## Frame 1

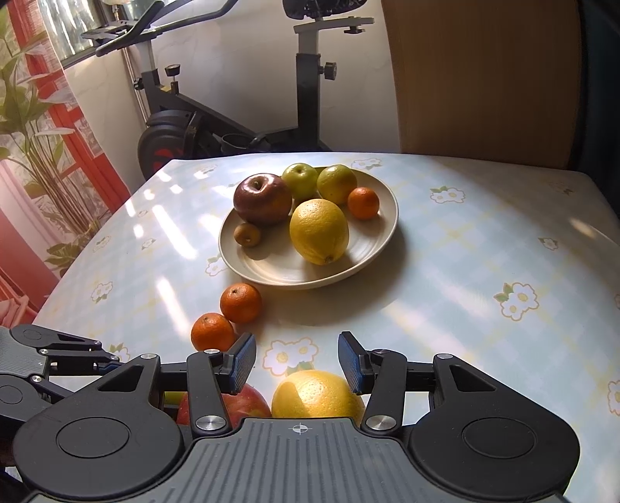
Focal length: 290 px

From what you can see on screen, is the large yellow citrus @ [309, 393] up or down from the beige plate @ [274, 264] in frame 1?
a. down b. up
a
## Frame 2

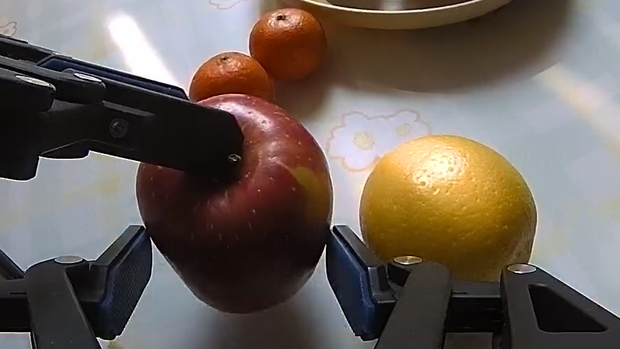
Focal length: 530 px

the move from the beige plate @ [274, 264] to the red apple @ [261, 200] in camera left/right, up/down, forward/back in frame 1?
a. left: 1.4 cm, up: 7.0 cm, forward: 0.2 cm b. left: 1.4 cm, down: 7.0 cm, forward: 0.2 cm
a
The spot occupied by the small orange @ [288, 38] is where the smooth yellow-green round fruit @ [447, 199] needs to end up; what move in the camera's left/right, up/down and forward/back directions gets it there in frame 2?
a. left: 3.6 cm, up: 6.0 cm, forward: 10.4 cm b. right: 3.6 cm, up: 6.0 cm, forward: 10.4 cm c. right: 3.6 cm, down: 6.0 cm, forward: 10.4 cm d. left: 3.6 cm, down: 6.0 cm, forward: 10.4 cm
a
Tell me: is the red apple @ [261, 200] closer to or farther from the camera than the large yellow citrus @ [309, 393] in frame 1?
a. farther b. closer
a
